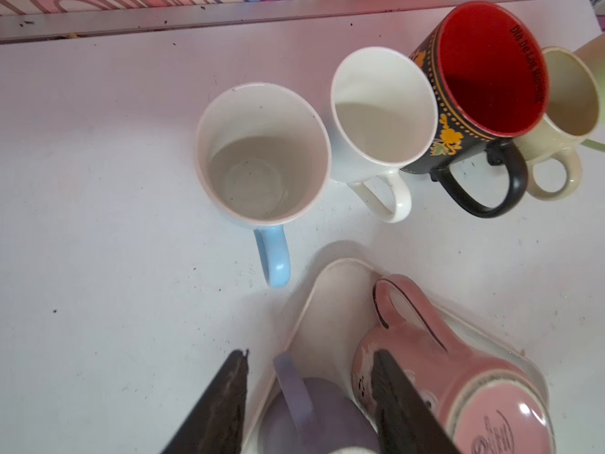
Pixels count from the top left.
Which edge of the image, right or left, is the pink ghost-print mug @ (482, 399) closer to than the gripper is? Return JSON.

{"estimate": "right"}

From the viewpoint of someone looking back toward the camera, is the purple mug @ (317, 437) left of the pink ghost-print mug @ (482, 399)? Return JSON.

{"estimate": "no"}

